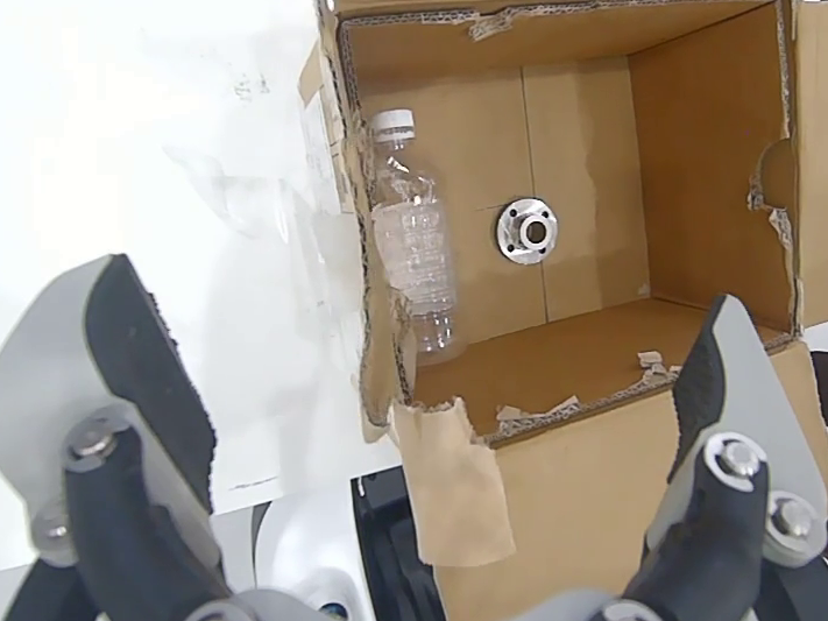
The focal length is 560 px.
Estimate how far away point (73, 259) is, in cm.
37.4
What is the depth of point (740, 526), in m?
0.07
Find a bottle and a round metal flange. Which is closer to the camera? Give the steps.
Bottle: at (411, 235), depth ≈ 39.8 cm
Round metal flange: at (525, 227), depth ≈ 46.7 cm
Comparison: 39.8 < 46.7
Closer to the camera: bottle
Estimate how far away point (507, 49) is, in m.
0.38
